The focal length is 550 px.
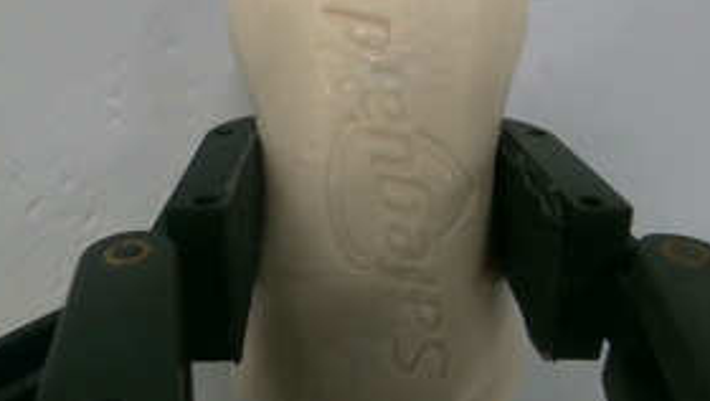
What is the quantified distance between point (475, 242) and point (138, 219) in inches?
2.89

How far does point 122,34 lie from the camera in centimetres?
11.5

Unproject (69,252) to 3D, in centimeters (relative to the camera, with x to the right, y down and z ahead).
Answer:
(-6.3, 1.1, 12.0)

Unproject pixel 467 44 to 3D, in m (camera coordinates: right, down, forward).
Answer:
(0.017, -0.024, 0.085)

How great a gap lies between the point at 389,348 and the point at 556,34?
7.9cm

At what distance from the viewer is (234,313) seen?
0.263 ft

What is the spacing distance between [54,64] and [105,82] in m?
0.011

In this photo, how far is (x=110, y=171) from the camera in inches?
4.67

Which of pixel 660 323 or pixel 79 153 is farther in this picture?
pixel 79 153

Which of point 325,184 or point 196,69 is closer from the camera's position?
point 325,184

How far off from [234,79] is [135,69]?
0.070ft

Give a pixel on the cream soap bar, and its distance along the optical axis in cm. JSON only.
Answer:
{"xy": [381, 176], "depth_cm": 8.8}

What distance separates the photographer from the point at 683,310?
2.53 inches

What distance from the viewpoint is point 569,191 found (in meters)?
0.080

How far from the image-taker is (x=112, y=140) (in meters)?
0.118

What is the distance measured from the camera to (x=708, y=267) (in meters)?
0.072

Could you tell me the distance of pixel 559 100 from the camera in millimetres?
125
